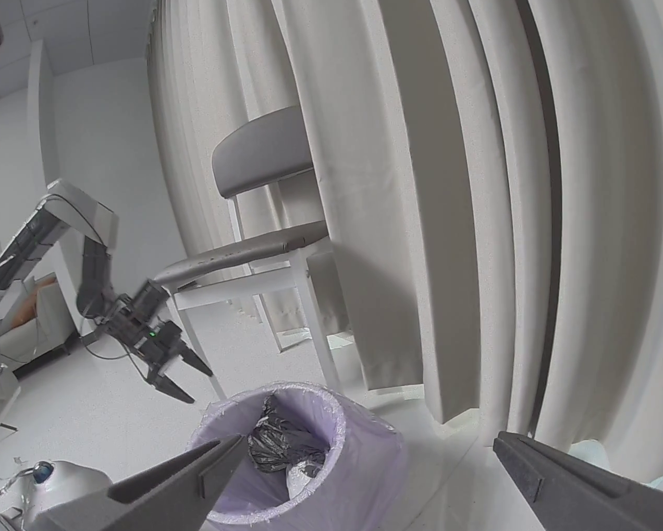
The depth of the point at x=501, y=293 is 295 millimetres.
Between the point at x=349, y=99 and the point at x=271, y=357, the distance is 872 millimetres.
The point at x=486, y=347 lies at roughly 339 millimetres from the camera.
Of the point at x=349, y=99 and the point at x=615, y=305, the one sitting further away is the point at x=349, y=99.
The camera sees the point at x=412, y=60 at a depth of 328 millimetres.
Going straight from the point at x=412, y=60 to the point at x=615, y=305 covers 418 millimetres.
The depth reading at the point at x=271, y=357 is 989 millimetres.
